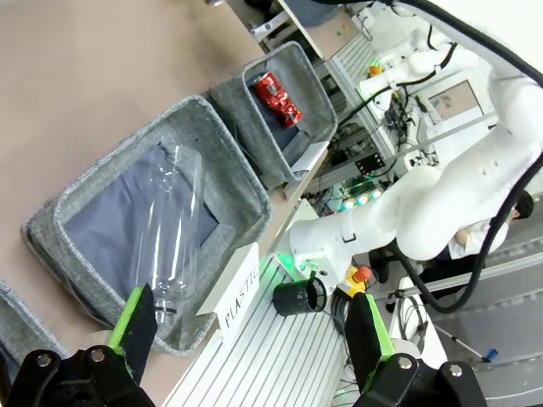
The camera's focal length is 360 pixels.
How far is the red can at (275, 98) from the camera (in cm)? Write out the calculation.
Physical size ~ 13.2 cm
Opposite edges: (259, 75), (294, 124)
Size in the image = sqrt((294 - 259)**2 + (124 - 75)**2) = 60 px
Distance = focal length * physical size / size in the image = 360 * 13.2 / 60 = 79.2 cm
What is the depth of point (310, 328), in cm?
88.1
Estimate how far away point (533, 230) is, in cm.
170.5
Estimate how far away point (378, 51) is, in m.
2.41
